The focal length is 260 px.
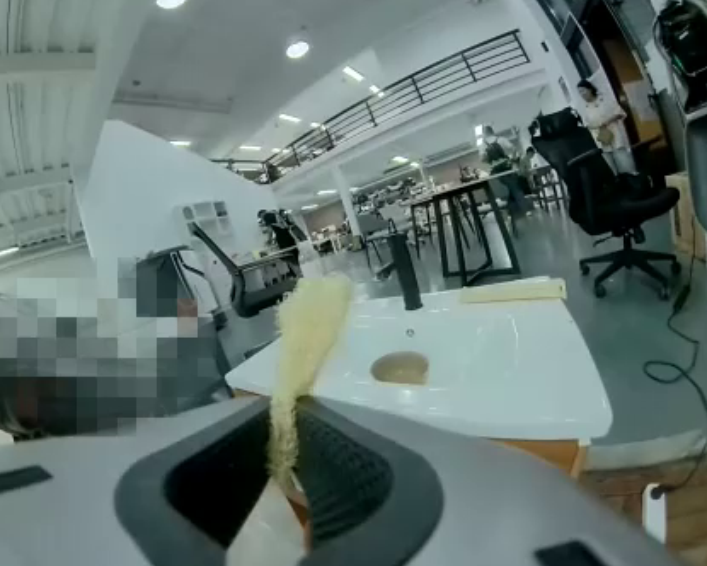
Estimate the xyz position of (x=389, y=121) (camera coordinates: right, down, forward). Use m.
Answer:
(0.932, -3.533, 5.210)

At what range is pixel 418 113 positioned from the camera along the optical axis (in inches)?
195.36

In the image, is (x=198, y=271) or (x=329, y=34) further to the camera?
(x=329, y=34)

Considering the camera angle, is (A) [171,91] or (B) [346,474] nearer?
(B) [346,474]

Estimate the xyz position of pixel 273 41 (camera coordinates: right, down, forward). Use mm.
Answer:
(-1395, -5145, 3964)

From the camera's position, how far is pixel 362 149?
5.57m

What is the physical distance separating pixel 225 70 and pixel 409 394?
6.91 meters

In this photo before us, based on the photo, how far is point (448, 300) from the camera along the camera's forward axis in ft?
1.96

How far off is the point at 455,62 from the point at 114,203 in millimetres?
6802

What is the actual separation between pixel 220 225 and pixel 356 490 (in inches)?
186.68

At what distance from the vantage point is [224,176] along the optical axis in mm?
4321

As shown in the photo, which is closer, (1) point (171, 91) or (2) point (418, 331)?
(2) point (418, 331)

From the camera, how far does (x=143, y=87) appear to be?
3529 millimetres

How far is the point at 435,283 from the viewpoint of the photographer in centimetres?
231.2

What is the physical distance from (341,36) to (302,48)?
2.963 feet

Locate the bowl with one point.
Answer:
(401, 369)

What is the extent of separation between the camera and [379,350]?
1.784 ft

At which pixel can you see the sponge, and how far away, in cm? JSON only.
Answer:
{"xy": [298, 338], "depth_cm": 10.9}

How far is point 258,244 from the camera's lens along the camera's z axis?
489.7 cm
